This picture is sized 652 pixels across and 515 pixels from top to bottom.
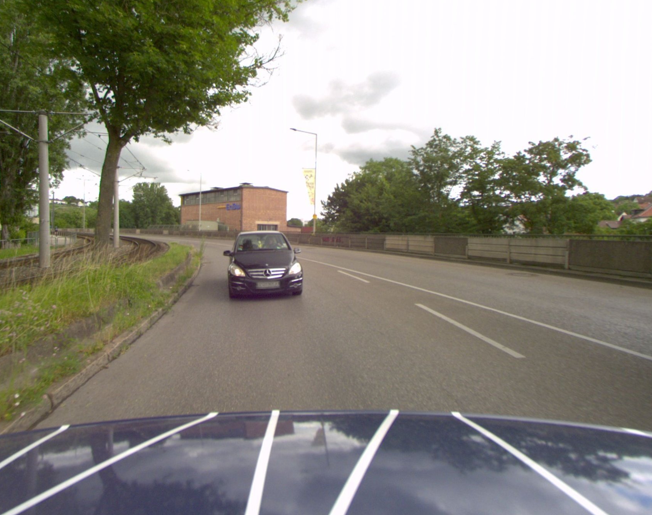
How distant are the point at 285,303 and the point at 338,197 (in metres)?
36.0

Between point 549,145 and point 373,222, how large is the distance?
15174mm

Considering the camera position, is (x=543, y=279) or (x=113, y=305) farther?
(x=543, y=279)

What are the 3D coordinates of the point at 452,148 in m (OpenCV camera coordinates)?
(9.08, -8.03, 26.90)

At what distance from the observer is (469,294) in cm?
899

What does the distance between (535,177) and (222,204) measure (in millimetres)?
51979

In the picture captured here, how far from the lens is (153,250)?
25190 millimetres

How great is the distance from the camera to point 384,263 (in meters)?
16.6

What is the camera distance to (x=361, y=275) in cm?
1253

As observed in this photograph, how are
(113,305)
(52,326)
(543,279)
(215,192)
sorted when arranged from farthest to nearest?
1. (215,192)
2. (543,279)
3. (113,305)
4. (52,326)

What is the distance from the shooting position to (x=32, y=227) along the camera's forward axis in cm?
3482

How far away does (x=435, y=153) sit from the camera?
27.8 meters

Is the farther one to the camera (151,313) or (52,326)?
(151,313)

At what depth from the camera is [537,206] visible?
19988 mm

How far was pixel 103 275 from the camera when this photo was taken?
6398 mm

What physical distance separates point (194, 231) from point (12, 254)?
114 feet

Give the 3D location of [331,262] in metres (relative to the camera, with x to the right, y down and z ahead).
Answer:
(0.17, 0.22, 17.29)

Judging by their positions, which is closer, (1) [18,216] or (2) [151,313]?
(2) [151,313]

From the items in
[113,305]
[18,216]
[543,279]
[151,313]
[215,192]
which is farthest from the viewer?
[215,192]

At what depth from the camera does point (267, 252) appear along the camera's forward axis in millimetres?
9683

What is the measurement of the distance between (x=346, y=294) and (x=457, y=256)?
28.3 feet

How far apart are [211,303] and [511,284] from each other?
8.10 m

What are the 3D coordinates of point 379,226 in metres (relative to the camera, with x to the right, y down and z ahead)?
(4.74, -2.85, 33.04)
